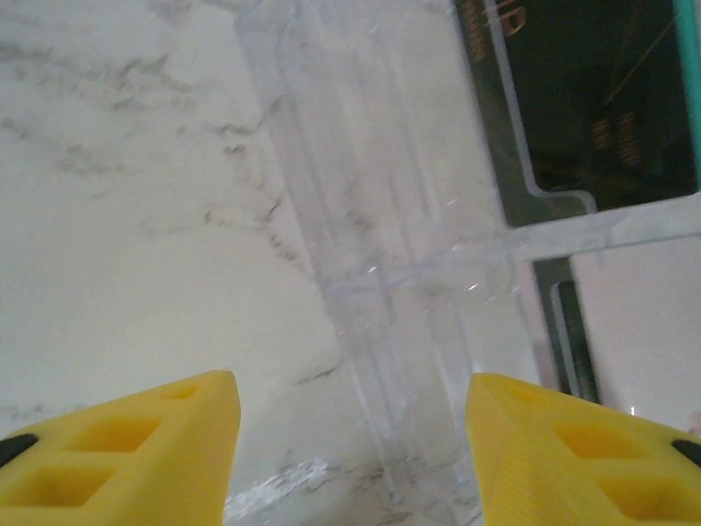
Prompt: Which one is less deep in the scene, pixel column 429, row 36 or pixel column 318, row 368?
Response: pixel column 318, row 368

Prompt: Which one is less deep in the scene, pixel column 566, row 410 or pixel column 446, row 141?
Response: pixel column 566, row 410

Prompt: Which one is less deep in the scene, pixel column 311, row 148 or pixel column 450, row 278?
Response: pixel column 311, row 148

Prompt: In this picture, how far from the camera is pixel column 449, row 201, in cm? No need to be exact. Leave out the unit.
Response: 20

